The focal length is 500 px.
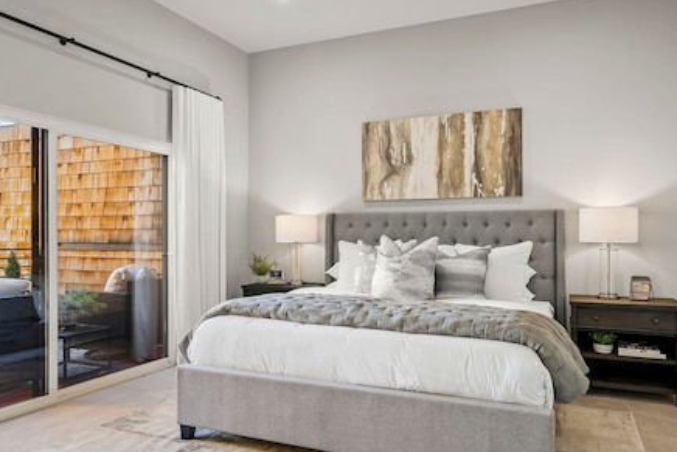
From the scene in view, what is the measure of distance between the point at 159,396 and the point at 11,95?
7.25ft

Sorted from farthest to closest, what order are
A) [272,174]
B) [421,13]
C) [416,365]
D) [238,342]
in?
[272,174], [421,13], [238,342], [416,365]

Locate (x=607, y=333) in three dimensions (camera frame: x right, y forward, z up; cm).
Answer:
(199, 356, -79)

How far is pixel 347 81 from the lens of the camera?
4.93 meters

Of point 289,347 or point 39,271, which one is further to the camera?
point 39,271

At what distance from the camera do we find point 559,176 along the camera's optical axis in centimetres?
404

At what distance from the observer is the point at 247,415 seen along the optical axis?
8.76ft

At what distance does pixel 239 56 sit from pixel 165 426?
3.76 meters

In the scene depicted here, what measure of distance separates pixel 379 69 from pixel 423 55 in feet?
1.42

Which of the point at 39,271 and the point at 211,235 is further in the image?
the point at 211,235

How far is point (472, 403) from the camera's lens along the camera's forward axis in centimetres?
218

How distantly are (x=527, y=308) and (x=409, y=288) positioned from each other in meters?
0.79

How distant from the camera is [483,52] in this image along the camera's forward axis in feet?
14.2

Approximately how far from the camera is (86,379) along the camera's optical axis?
12.5ft

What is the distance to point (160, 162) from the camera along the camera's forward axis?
4.46 meters

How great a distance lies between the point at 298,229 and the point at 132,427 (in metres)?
2.26

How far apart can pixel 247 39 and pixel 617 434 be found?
4566 mm

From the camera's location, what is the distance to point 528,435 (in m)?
2.05

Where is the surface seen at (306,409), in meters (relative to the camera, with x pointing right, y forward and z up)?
(-0.16, 2.52, -0.93)

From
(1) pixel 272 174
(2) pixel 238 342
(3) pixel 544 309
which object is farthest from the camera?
(1) pixel 272 174

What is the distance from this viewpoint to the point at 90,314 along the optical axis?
3878 millimetres

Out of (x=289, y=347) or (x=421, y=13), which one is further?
(x=421, y=13)

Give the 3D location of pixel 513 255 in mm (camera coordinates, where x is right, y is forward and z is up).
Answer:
(1379, 3857, -233)
